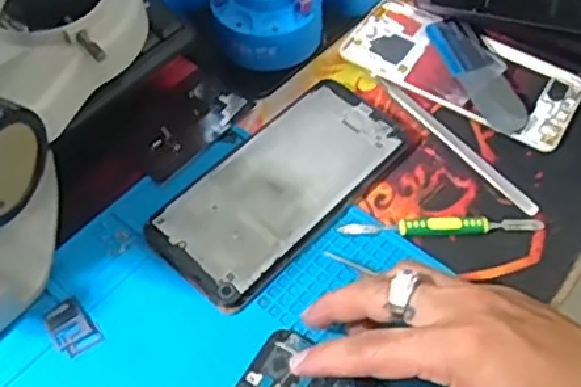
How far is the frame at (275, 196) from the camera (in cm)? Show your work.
Edge pixels: (182, 275), (364, 102)
Real span parallel to the image plane ≈ 15.2 cm
Span in the image = √((364 - 182)² + (275 - 102)²) = 251 px
Focal length ≈ 760 px
Distance from the camera = focal length × real span / span in the image = 760 × 15.2 / 251 = 46.0 cm
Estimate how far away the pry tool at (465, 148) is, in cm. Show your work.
Edge pixels: (380, 81), (537, 215)
Real span parallel to the image plane ≈ 13.5 cm
Span in the image = √((537 - 380)² + (215 - 81)²) = 206 px
Distance from the camera = focal length × real span / span in the image = 760 × 13.5 / 206 = 49.8 cm
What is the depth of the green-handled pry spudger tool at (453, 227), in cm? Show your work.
Edge pixels: (339, 227), (544, 226)
Real span parallel to the image plane ≈ 12.3 cm
Span in the image = √((544 - 339)² + (227 - 226)²) = 205 px
Distance from the camera = focal length × real span / span in the image = 760 × 12.3 / 205 = 45.6 cm
